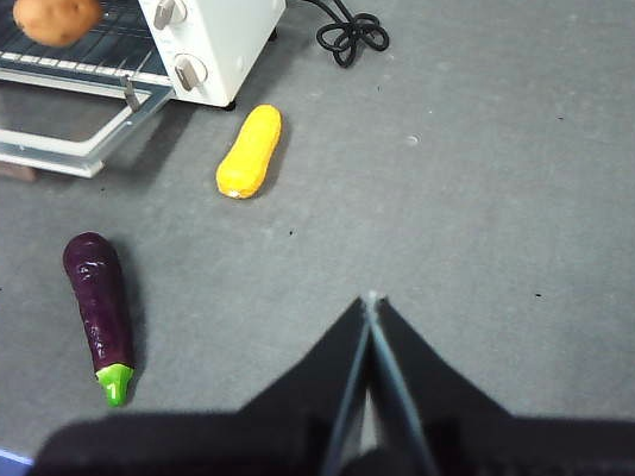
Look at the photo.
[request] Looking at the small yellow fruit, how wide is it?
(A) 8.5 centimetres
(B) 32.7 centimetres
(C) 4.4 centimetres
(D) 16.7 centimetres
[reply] C
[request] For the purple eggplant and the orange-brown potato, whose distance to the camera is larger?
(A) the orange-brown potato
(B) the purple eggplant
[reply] A
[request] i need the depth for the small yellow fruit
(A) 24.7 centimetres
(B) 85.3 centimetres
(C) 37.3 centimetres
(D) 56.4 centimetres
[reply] D
